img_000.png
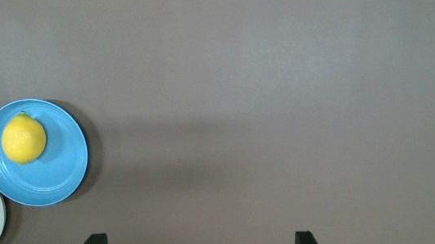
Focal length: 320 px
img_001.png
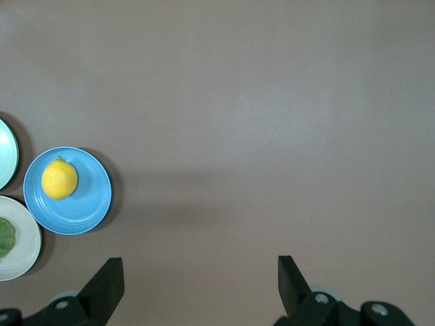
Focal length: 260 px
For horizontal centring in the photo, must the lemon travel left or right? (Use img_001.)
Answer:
right
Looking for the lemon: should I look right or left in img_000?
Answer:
left
